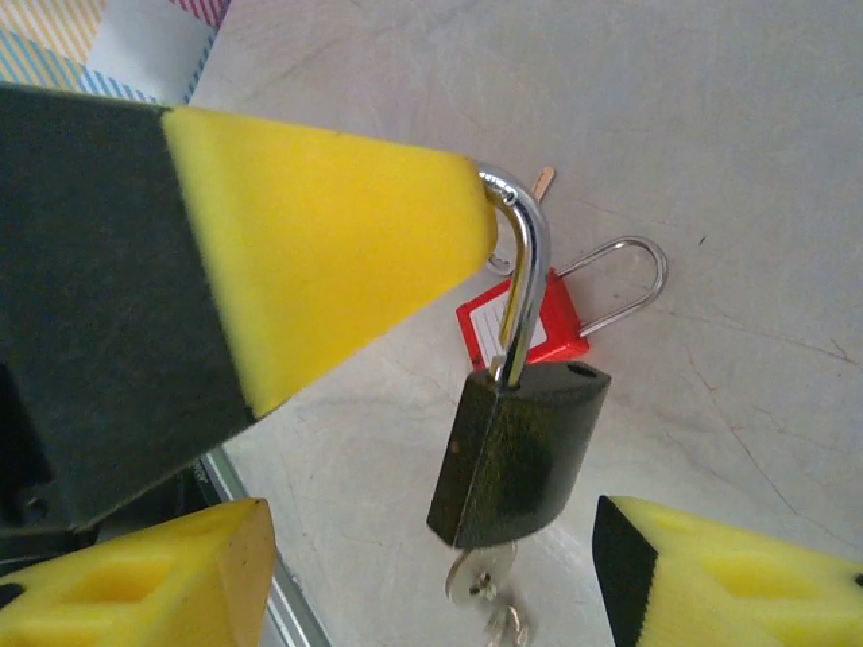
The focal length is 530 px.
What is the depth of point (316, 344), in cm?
6.1
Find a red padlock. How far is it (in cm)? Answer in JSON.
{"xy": [558, 336], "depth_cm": 20.5}
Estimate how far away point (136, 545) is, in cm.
7.3
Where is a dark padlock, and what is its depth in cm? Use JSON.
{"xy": [526, 418], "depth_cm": 8.3}
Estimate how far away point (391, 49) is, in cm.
32.3
